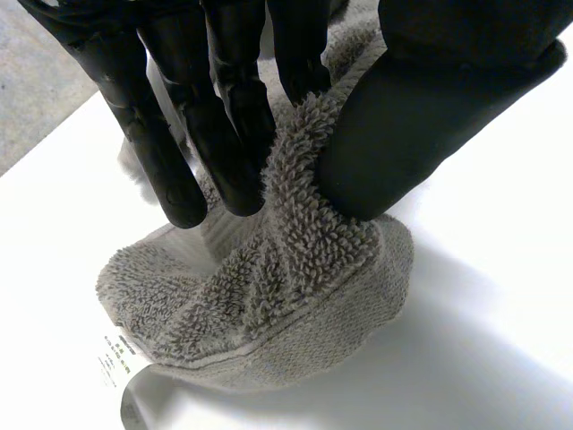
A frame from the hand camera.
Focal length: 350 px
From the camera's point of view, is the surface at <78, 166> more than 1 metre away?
no
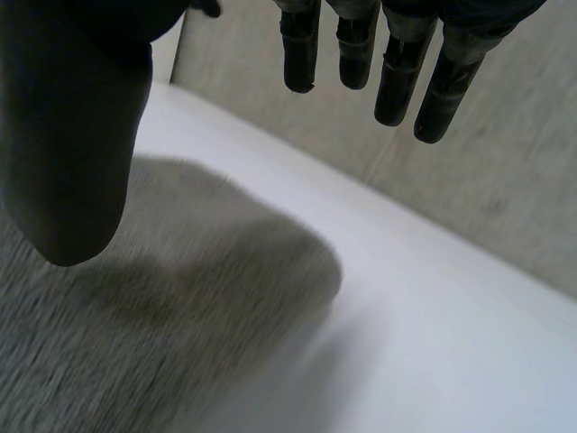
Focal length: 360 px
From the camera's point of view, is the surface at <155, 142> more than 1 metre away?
no
